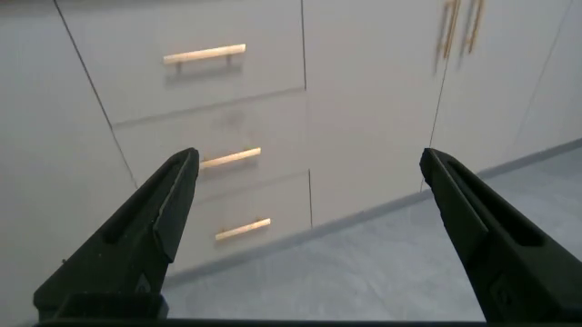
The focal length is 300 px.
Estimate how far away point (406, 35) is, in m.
0.69
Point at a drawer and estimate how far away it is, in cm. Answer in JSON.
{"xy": [130, 32], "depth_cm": 49.3}
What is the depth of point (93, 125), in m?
0.54
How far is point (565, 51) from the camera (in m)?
0.92
